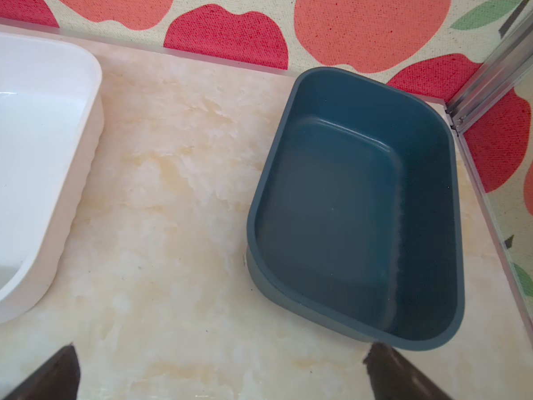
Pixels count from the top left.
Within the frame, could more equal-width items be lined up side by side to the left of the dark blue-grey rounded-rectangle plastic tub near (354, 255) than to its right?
yes

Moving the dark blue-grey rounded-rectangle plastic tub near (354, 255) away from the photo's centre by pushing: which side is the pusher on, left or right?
left

